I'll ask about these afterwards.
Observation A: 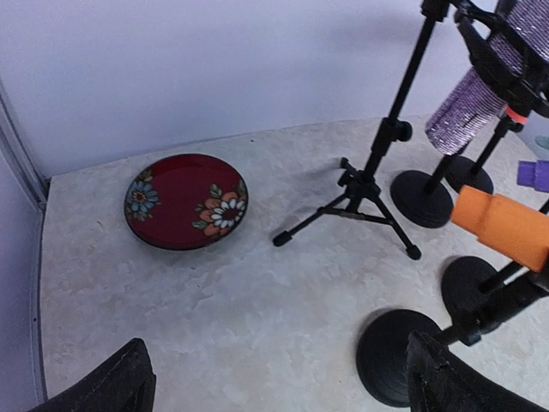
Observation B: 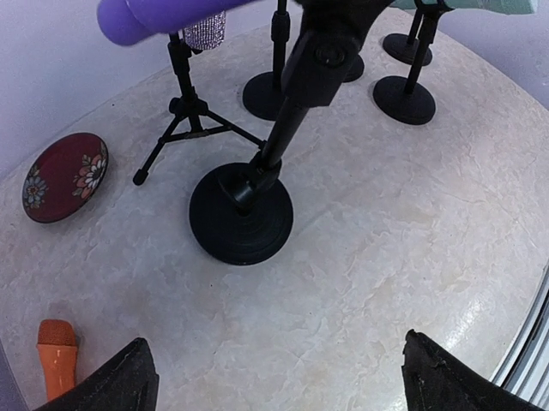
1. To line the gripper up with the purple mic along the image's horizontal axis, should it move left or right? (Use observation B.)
left
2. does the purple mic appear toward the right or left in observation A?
right
